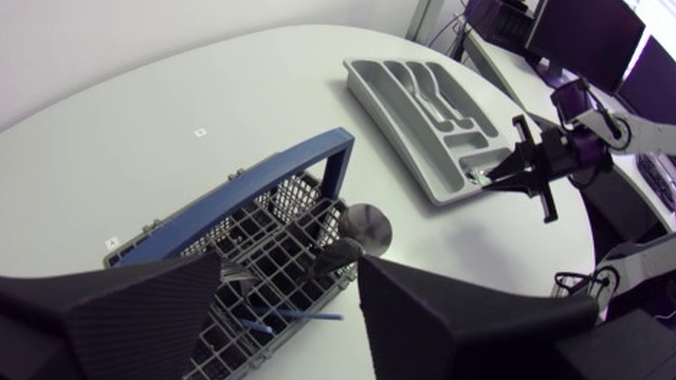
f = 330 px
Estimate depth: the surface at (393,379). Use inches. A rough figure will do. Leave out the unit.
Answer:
3
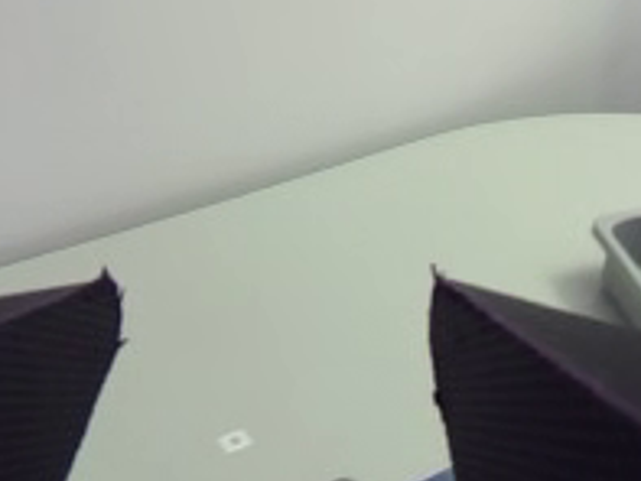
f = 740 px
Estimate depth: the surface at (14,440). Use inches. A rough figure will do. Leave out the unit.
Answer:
3
